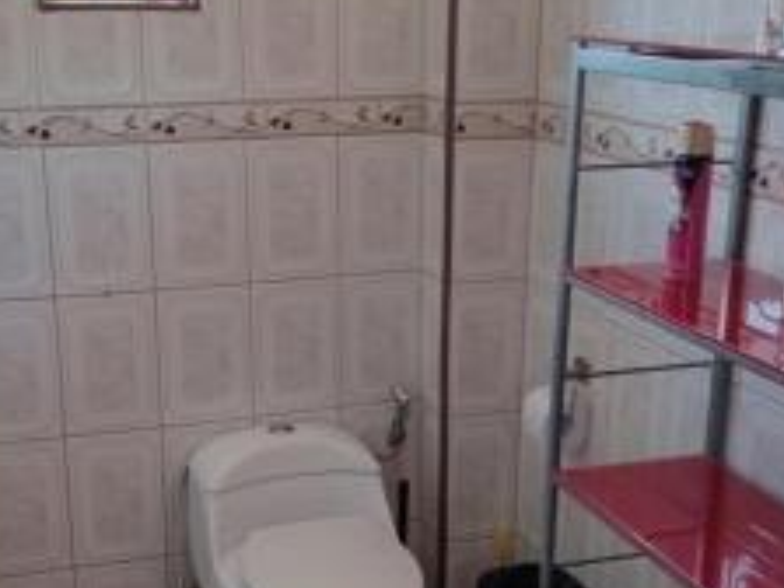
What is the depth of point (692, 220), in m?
1.83
